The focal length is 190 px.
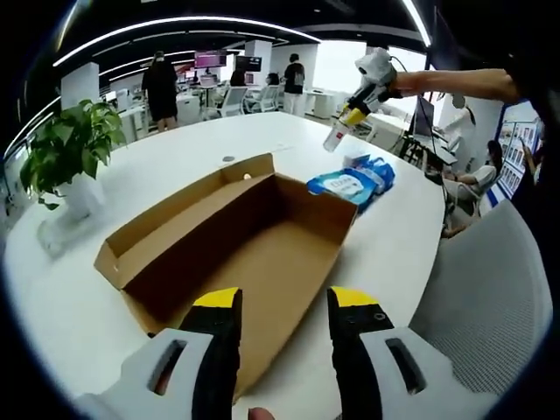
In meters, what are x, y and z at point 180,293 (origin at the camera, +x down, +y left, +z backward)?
(0.118, 0.148, -0.207)

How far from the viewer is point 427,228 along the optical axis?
377 millimetres

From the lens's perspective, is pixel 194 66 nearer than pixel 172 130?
No

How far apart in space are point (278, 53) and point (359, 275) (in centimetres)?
725.0

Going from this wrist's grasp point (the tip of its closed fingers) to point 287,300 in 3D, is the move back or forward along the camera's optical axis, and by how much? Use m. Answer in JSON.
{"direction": "forward", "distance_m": 0.107}

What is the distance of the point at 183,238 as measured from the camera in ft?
0.627

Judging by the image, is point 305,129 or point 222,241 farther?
point 305,129

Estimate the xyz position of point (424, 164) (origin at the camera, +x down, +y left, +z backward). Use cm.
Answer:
(-46.2, -145.2, -151.4)

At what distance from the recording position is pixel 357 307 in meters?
0.080

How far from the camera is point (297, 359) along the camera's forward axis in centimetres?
17.0

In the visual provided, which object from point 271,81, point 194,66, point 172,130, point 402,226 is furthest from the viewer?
point 271,81

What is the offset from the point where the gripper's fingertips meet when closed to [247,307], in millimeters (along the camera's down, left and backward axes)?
(81, 50, -93)

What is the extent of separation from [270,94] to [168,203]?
3.384m

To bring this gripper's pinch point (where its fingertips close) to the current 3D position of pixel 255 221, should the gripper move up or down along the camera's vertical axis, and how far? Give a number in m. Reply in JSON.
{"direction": "up", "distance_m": 0.028}

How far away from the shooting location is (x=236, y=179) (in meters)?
0.384

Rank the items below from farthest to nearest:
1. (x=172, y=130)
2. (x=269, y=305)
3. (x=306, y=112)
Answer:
(x=306, y=112) → (x=172, y=130) → (x=269, y=305)

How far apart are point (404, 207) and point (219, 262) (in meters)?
0.470

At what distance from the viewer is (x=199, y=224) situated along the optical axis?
21.1cm

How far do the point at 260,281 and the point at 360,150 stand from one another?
70.7 centimetres

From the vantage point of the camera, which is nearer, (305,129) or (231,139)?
(231,139)

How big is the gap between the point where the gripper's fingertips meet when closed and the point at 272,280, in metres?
0.142

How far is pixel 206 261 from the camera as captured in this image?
0.791 feet

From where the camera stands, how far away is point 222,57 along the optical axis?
91.80 inches

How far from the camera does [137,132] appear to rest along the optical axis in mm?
2210

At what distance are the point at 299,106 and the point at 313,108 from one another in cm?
97.1

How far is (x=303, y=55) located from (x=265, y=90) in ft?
11.301

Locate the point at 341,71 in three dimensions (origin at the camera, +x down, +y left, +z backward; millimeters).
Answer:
(-3934, -1568, -4058)
